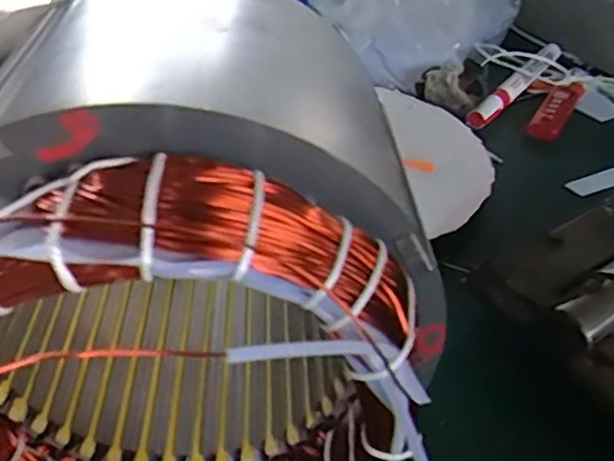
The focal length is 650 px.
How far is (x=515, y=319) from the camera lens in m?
0.276

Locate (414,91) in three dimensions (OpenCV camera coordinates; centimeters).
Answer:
(7.7, -9.9, 46.7)

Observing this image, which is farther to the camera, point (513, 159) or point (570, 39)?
point (570, 39)

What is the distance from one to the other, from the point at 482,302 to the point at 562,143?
21.2cm

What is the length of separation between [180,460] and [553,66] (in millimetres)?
435

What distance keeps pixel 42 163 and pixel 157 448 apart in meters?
0.114

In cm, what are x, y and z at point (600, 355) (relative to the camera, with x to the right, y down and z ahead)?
(11.5, 4.9, 25.7)

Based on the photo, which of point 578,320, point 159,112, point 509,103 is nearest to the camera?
point 159,112

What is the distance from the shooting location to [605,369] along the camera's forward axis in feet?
0.852

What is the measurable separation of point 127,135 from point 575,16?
47.4 cm

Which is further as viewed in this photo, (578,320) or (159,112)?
(578,320)

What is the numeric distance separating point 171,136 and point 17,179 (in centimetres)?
3.7

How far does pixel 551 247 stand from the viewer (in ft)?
1.019

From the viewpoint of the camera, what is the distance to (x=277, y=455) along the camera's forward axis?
0.710 ft

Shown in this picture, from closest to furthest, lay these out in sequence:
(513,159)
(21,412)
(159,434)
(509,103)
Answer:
(21,412) → (159,434) → (513,159) → (509,103)

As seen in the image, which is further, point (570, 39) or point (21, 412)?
point (570, 39)

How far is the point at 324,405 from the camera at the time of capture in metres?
0.206

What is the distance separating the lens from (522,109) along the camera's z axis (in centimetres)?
48.3

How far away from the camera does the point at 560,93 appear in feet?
1.584

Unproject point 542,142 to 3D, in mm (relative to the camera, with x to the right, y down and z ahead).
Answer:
(161, -60, 448)

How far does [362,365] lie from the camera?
0.149 m

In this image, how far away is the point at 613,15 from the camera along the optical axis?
50.6cm

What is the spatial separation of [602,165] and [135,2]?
310 millimetres
